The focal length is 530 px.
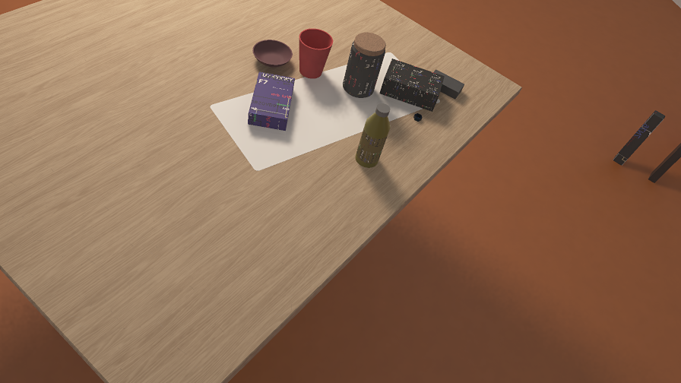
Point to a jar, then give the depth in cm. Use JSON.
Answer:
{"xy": [364, 64], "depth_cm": 131.2}

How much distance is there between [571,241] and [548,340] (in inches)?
20.35

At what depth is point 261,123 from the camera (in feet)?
4.144

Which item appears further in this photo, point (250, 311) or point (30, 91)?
point (30, 91)

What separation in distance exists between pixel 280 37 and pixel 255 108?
34.9 centimetres

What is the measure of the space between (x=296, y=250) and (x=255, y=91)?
43.8cm

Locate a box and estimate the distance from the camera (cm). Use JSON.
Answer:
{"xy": [271, 101], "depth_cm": 127.8}

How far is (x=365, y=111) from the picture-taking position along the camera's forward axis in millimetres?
1375

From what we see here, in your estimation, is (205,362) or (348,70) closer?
(205,362)

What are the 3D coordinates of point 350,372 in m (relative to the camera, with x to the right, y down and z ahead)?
(0.034, 0.593, 1.727)

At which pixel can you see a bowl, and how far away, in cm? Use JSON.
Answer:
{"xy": [272, 52], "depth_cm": 144.8}

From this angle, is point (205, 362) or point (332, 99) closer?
point (205, 362)

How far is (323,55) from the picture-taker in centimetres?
135.2

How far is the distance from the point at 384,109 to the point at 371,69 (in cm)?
22.4

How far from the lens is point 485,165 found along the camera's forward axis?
2.449m

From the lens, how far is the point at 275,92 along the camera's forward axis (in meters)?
1.300

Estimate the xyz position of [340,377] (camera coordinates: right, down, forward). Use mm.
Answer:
(-1, 603, 1711)

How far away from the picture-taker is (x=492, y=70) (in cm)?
159.4

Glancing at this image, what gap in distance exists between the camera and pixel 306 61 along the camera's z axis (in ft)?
4.493

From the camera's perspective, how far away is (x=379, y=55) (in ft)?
4.274

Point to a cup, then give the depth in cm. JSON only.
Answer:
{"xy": [312, 56], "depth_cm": 134.8}
